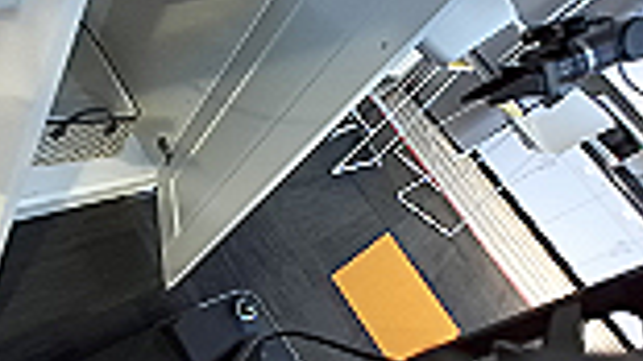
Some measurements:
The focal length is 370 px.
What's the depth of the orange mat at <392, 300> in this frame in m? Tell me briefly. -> Somewhere near 1.682m.
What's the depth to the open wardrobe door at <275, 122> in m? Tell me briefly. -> Around 0.795m.
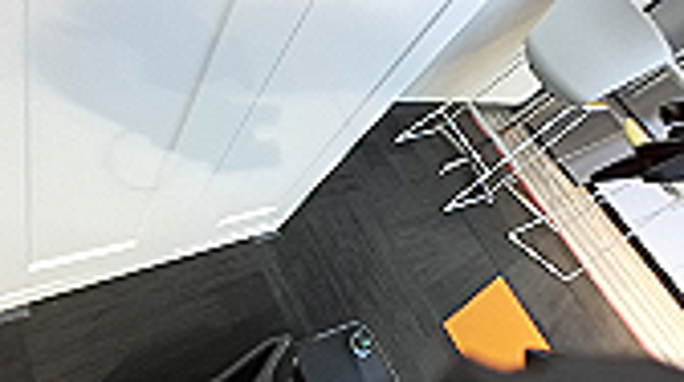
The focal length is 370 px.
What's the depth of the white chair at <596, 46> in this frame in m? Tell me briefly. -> Somewhere near 1.419m.
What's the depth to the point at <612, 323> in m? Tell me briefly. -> Around 2.359m.
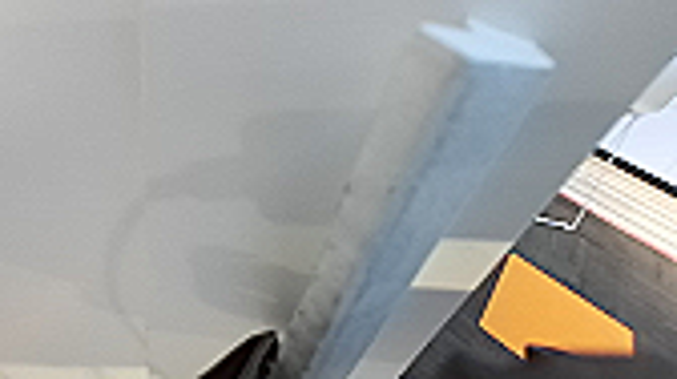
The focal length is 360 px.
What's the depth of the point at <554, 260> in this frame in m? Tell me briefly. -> Somewhere near 1.989m.
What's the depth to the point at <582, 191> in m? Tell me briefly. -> Around 2.760m.
